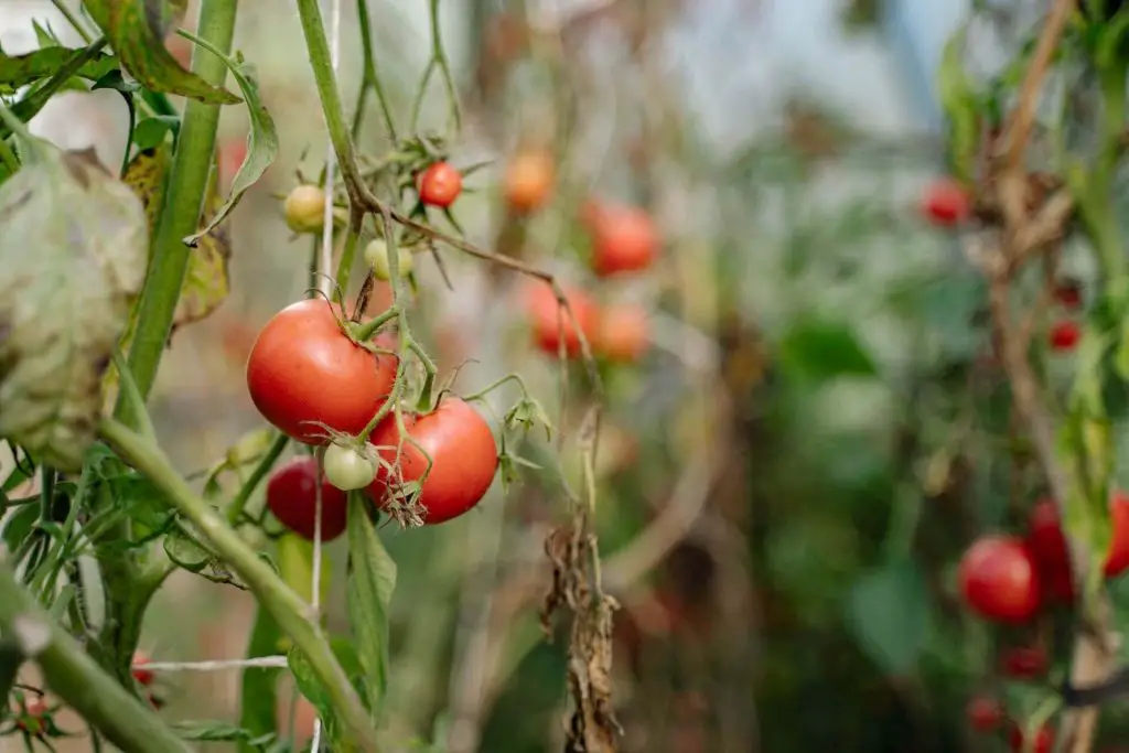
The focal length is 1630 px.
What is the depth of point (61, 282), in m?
0.553
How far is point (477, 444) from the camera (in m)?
0.677
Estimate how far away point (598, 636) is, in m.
0.763
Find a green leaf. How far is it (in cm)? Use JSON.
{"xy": [371, 599], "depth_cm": 69.0}
